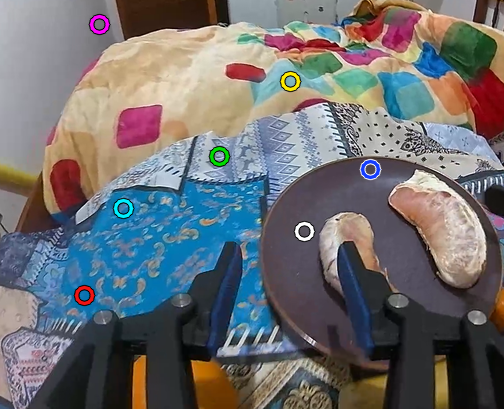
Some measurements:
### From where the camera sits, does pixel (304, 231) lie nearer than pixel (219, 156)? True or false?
True

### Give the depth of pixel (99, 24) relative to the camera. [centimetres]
166.0 cm

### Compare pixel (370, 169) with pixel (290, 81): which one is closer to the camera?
Pixel (370, 169)

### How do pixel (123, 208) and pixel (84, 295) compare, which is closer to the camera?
Pixel (84, 295)

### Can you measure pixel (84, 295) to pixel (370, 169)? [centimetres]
29.5 cm

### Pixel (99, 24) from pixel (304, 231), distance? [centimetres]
250.1 cm

